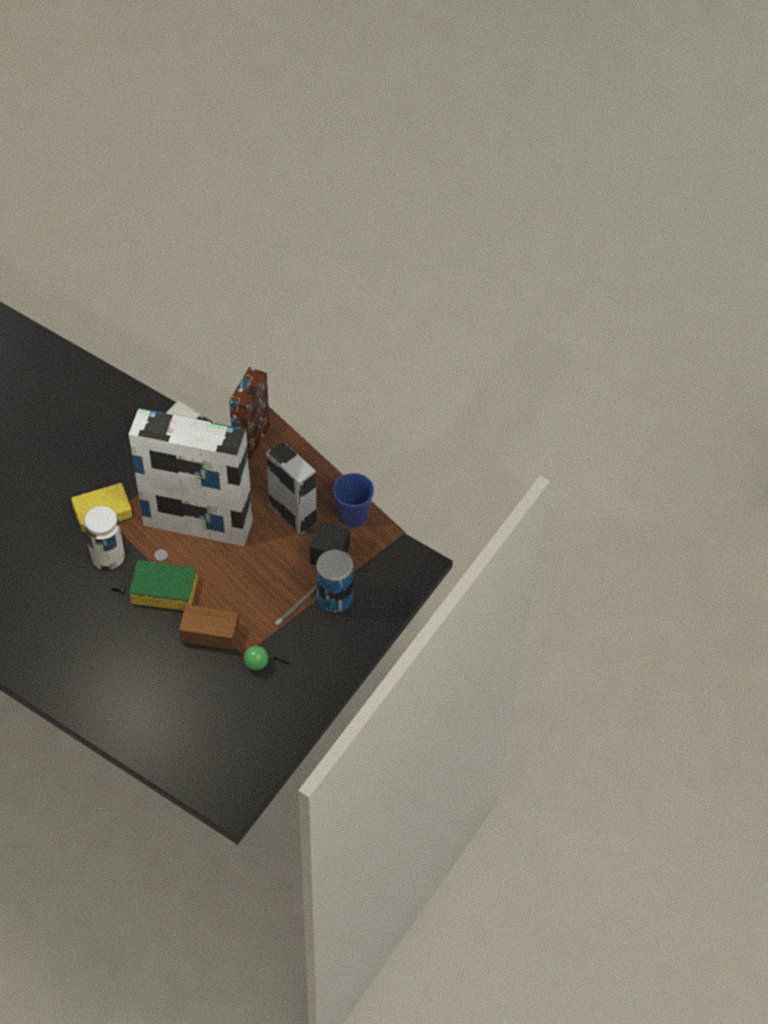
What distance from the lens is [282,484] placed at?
350.3cm

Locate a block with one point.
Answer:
(328, 540)

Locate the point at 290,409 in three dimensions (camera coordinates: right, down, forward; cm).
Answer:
(-24.3, -26.6, 487.3)

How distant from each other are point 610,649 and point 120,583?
1.44 m

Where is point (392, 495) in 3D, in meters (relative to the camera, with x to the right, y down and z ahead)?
(0.021, -0.042, 4.730)

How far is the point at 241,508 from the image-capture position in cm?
346.1

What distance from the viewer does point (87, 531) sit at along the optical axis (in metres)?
3.44

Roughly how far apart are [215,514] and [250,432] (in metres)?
0.20

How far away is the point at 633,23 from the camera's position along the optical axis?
570.3cm

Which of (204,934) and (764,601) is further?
(764,601)

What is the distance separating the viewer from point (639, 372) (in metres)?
4.96

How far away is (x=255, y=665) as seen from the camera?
3393 mm

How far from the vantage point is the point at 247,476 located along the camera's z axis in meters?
3.46

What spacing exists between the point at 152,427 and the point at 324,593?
0.44 m

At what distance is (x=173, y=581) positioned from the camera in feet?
11.40

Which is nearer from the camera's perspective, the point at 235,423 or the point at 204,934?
the point at 235,423

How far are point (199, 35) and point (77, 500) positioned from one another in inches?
98.37

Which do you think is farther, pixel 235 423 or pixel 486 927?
pixel 486 927
